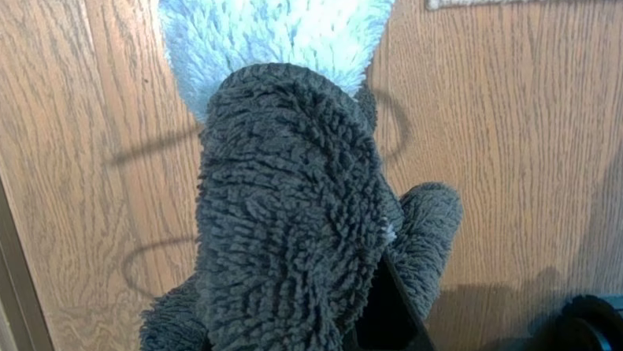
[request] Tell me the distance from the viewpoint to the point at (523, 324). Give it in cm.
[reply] The point at (523, 324) appears at a camera distance of 57.4 centimeters.
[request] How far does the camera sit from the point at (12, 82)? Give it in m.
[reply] The point at (12, 82) appears at a camera distance of 0.439 meters.
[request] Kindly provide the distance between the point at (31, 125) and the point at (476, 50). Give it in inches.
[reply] The estimated distance from the point at (476, 50) to the point at (31, 125) is 15.9 inches.
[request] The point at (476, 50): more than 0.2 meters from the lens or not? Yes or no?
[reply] yes
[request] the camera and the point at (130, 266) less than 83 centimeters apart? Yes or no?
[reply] yes
